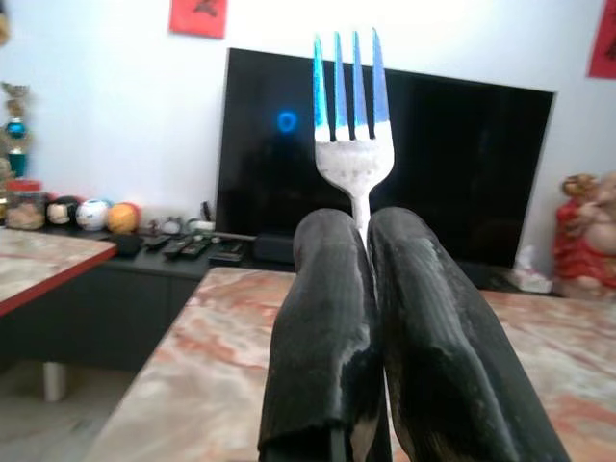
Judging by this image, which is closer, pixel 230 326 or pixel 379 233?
pixel 379 233

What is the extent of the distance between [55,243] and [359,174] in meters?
0.800

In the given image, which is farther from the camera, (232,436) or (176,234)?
(176,234)

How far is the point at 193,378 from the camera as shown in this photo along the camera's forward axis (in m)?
0.384

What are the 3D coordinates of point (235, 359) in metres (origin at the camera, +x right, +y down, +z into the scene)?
(-0.079, 0.150, 0.426)

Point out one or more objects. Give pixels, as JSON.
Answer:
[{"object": "dark television screen", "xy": [462, 163]}]

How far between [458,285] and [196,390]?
36.0cm

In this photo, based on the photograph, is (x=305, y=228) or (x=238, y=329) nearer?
(x=305, y=228)

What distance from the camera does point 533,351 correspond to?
52.0 cm

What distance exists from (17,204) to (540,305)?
1.553 m

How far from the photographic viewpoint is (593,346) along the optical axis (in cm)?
56.0

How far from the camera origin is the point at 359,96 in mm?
129

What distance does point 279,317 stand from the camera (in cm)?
6.7

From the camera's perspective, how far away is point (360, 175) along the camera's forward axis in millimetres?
118

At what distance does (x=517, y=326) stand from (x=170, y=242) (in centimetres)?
111.0

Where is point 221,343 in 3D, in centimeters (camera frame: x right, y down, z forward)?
(-10.1, 14.2, 45.7)

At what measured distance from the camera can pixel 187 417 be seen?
0.330 m

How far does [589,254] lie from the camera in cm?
127.1
